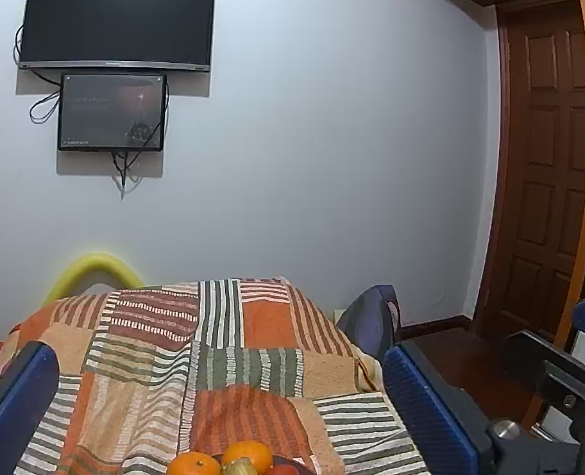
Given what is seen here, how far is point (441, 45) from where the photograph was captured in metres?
1.880

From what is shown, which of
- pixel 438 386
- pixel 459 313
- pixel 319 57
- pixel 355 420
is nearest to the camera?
pixel 438 386

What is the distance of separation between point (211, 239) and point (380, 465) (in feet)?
4.062

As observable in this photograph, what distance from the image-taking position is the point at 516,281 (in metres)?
2.007

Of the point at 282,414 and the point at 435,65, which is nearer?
the point at 282,414

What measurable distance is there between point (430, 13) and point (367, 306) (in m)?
1.572

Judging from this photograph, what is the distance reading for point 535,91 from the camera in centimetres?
179.5

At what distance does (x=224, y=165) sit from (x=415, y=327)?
1.464 meters

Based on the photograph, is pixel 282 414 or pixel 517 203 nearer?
pixel 282 414

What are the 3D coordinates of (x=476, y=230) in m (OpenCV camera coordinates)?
(1.155, -0.039, 2.275)

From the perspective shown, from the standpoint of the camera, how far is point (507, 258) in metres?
2.072

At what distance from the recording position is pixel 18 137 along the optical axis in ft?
3.844

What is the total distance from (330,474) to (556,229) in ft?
6.308

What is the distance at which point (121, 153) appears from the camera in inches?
53.44

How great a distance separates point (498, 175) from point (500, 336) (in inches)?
36.90

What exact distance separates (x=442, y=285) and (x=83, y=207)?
1.961 metres

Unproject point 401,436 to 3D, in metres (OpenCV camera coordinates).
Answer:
(0.173, 0.292, 0.518)

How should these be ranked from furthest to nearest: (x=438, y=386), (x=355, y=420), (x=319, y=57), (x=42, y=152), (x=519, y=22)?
(x=519, y=22), (x=319, y=57), (x=42, y=152), (x=355, y=420), (x=438, y=386)

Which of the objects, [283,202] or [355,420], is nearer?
[355,420]

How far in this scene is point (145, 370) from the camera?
0.633 m

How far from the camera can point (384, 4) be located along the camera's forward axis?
5.524 ft

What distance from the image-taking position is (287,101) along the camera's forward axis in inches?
62.58

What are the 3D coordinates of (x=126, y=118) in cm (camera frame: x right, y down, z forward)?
(-57.8, -42.9, 126.6)
